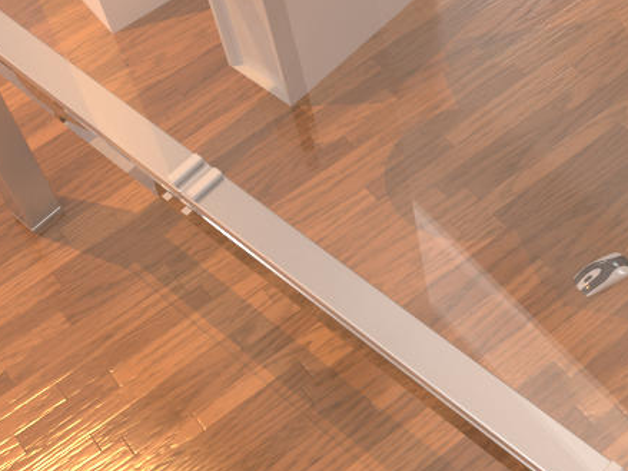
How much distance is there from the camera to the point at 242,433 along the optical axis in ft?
7.54

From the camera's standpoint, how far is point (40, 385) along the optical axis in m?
2.42

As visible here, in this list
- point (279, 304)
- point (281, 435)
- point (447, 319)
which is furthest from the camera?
point (279, 304)

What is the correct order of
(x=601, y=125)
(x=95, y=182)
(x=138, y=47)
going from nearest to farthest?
(x=601, y=125) < (x=138, y=47) < (x=95, y=182)

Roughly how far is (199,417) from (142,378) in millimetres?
143

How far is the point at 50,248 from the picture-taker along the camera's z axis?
8.53 feet

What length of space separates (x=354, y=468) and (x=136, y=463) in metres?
0.39

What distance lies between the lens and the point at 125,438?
2.33 metres

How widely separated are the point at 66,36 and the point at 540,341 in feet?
2.79

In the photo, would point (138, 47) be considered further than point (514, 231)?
Yes

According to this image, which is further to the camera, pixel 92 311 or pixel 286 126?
pixel 92 311

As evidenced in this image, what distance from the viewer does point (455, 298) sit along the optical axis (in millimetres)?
1509

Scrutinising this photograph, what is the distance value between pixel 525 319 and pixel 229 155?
463 mm

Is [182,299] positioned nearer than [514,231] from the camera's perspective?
No

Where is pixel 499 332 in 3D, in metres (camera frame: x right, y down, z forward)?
(0.22, 0.11, 1.47)

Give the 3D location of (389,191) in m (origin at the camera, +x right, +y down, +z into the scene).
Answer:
(0.10, -0.06, 1.61)

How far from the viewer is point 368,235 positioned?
5.18 feet

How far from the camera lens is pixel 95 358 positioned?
2.44 meters

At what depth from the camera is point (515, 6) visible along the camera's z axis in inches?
69.2

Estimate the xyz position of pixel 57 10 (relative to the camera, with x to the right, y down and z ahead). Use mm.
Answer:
(-382, -336, 1899)

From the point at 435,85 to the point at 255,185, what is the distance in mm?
280

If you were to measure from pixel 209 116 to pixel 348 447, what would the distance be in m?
0.77

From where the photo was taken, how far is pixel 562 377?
4.69ft
